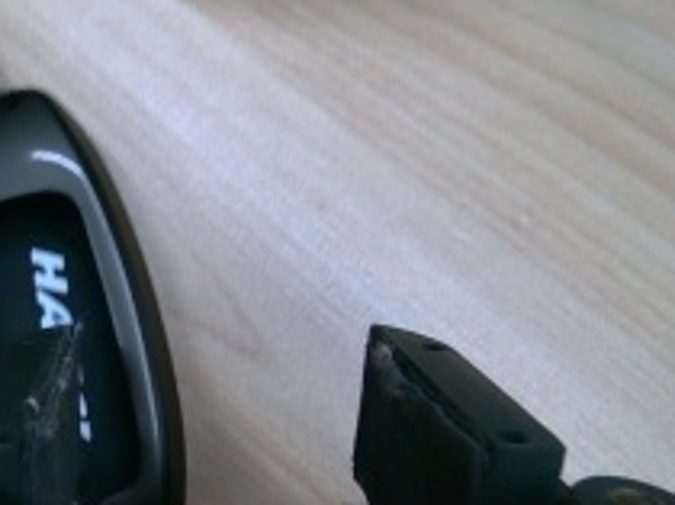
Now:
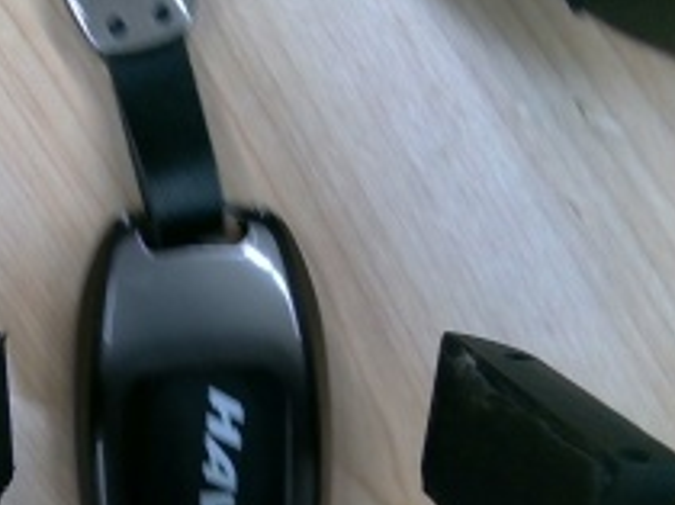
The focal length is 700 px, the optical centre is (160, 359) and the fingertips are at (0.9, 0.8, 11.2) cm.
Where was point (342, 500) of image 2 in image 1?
[181, 342]
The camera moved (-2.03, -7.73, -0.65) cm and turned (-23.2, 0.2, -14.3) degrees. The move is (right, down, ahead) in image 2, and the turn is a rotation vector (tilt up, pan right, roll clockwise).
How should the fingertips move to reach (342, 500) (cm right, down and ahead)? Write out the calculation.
Match in image 1: (181, 342)
Lens distortion: small
With the camera's turn undone = (181, 342) rotated by (23.2, -0.2, 14.3) degrees = (222, 48)
Disparity in y = 48 − 500 = -452 px
Pixels from centre = 48 − 359 = -311 px
Depth = (focal length × move down − pixels from centre × move ahead) / disparity = (700 × (-7.73) − (-311) × (-0.65)) / (-452) = (-5411 − 202.15) / (-452) = -5613.15 / (-452) = 12.4 cm
Right of the camera = (x − centre x) × depth / focal length = (342 − 160) × 12.4 / 700 = 3.2 cm
Down from the camera = (y − centre y) × depth / focal length = (500 − 359) × 12.4 / 700 = 2.5 cm
From the fingertips = (right, down, depth) − fingertips = (3.2, 2.5, 12.4) − (0.9, 0.8, 11.2) = (2.3, 1.7, 1.2) cm
Would closing now pinch that exact spot? no
